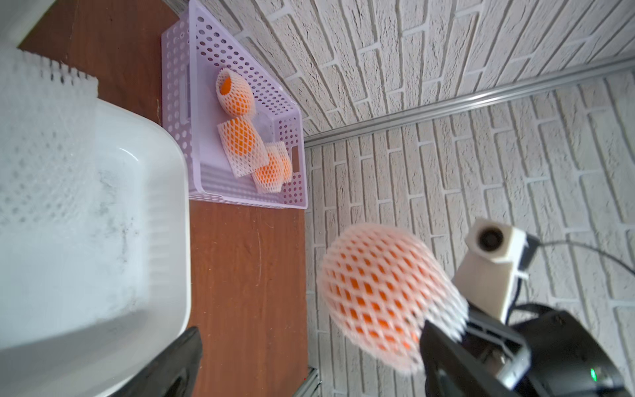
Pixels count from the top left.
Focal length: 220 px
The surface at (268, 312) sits 505 mm from the camera.
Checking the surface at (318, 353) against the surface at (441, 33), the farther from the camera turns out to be the surface at (318, 353).
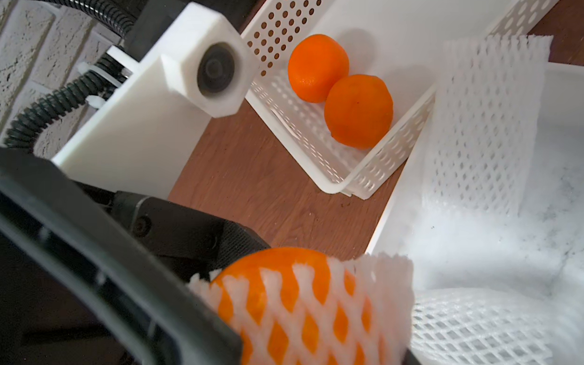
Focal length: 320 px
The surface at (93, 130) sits 107 mm from the camera.
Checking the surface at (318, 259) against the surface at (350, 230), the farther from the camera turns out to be the surface at (350, 230).
